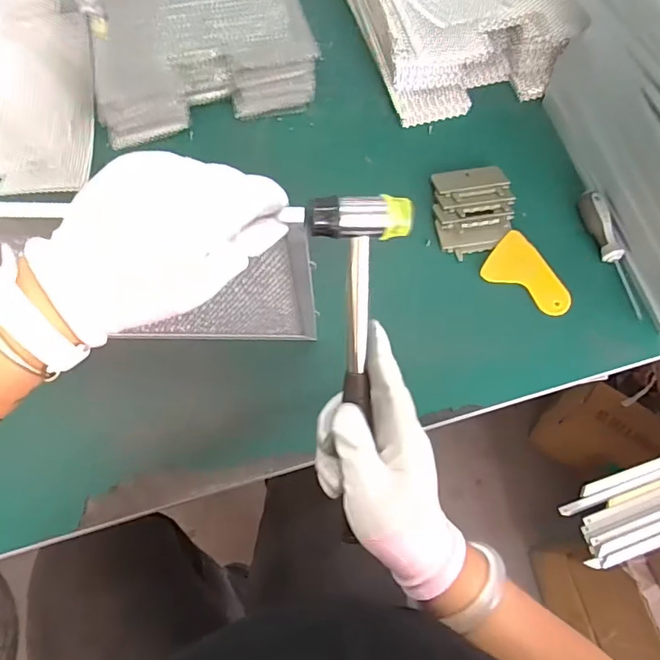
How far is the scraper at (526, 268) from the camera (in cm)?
56.8
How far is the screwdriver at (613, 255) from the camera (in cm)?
56.0
